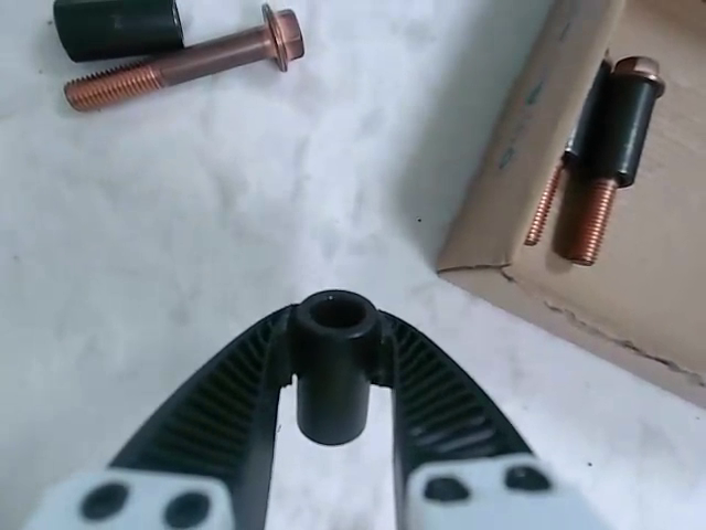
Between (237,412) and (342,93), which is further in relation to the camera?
(342,93)

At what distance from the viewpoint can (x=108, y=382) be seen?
0.487ft

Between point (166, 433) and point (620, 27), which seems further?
point (620, 27)

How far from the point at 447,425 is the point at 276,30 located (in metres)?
0.125

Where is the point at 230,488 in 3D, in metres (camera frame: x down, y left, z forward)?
(0.035, 0.021, 0.078)

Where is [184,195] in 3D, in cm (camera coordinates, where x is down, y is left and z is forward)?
(-2.2, 5.7, 15.7)

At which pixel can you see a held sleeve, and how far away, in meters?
[333, 381], 0.120 meters

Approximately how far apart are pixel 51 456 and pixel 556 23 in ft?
0.685

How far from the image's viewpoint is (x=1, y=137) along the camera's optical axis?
0.493 feet

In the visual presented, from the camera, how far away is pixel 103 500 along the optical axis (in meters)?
0.072

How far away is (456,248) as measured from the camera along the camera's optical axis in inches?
6.04

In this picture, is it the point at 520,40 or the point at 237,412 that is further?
the point at 520,40

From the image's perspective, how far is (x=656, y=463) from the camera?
0.175 metres

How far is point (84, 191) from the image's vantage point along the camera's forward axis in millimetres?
152

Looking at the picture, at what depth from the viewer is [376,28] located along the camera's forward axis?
171 millimetres

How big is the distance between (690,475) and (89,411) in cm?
20.1

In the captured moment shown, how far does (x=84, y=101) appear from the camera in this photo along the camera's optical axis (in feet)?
0.487
